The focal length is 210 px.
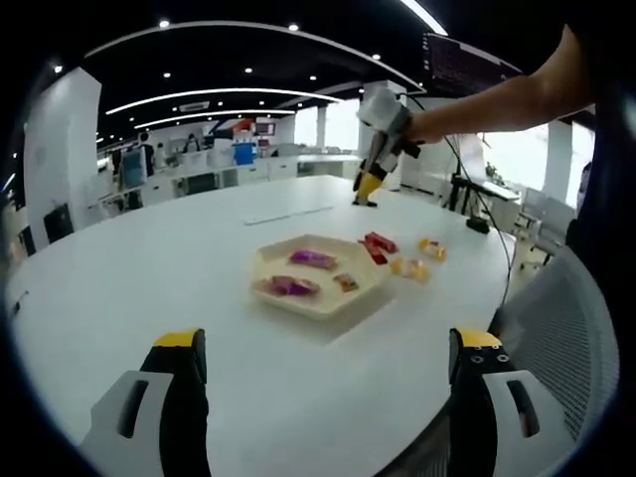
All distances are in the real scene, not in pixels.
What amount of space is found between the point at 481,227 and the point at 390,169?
0.495 metres

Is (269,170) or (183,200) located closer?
(183,200)

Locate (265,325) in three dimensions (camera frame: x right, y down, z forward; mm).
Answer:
(-79, 111, 254)

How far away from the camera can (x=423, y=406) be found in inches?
5.77

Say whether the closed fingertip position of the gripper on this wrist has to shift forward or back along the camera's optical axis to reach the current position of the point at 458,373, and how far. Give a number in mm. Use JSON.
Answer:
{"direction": "back", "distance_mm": 62}

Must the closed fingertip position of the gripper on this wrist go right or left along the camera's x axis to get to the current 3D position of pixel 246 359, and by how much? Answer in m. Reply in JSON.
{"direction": "left", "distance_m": 0.088}

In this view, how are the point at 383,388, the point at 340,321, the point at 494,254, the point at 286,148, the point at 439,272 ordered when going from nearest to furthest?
the point at 383,388, the point at 340,321, the point at 439,272, the point at 494,254, the point at 286,148

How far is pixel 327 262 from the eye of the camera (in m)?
0.377

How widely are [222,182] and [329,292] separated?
10.093ft

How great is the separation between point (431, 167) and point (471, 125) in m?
4.767

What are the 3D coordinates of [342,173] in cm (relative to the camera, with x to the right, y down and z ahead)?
(27.2, -109.3, 327.5)

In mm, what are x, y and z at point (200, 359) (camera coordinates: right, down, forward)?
(-61, 57, 77)

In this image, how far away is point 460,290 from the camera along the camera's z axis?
319 mm

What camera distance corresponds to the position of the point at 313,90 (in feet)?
15.540

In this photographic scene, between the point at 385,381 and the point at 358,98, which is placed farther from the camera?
the point at 358,98

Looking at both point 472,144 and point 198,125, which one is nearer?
point 472,144

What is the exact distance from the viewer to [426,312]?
27.7 centimetres

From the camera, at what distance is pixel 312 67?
3341 millimetres

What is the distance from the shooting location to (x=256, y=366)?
0.195 meters

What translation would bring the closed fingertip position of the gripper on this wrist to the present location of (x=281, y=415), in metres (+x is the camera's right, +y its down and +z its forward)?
(-0.039, 0.115, 0.020)

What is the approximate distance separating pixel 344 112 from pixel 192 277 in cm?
588.8

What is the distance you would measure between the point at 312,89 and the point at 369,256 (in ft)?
19.715

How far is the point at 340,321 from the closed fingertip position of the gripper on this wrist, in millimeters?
156

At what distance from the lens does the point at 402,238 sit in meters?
0.517

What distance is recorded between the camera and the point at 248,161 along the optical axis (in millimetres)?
2332

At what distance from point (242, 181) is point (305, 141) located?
13.277ft

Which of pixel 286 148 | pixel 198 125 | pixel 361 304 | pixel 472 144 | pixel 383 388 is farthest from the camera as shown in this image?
pixel 198 125
